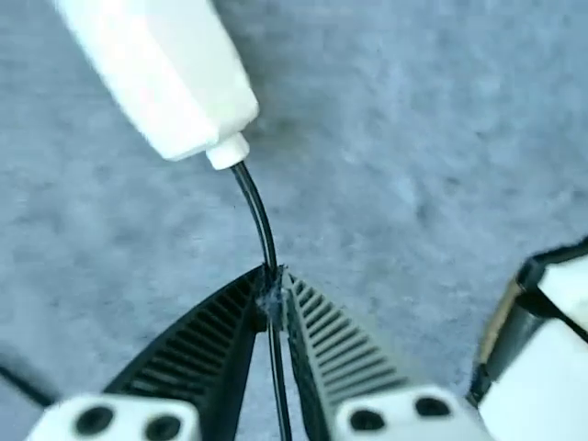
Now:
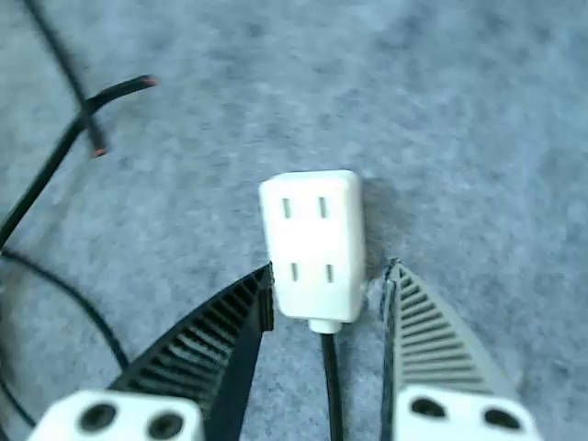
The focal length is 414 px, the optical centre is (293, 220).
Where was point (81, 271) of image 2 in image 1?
out of view
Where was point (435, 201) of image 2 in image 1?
[324, 39]
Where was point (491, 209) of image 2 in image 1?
[384, 36]
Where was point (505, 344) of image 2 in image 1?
[414, 183]
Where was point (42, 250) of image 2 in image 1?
out of view
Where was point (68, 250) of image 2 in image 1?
out of view
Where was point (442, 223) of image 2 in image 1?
[335, 65]
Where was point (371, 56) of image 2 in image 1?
out of view
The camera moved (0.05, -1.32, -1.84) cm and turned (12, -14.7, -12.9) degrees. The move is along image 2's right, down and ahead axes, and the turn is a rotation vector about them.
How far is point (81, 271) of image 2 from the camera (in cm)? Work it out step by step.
In image 1: out of view, so can't triangulate
Depth by eye ≈ 19.2 cm
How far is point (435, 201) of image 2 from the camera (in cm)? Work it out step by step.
In image 1: (324, 39)
Lens distortion: small
With the camera's turn undone = (324, 39) rotated by (-12, 14.7, 12.9) degrees = (460, 150)
Parallax in y = 150 − 201 = -51 px
Pixels from centre = 150 − 220 = -70 px
Depth = (focal length × move down − pixels from centre × move ahead) ÷ parallax = (414 × (-1.32) − (-70) × (-1.84)) ÷ (-51) = (-546.48 − 128.8) ÷ (-51) = -675.28 ÷ (-51) = 13.2 cm
